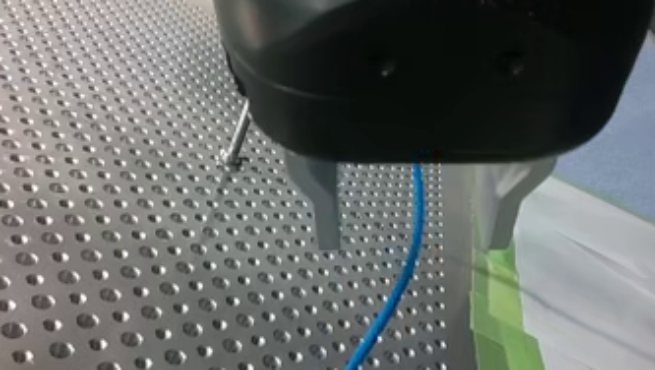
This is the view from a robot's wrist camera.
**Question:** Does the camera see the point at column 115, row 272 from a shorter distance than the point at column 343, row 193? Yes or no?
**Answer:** Yes

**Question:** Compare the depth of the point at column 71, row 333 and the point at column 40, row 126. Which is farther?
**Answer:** The point at column 40, row 126

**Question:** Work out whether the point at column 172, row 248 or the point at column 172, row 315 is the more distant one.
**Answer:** The point at column 172, row 248

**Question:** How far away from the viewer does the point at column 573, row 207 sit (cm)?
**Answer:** About 69.8 cm

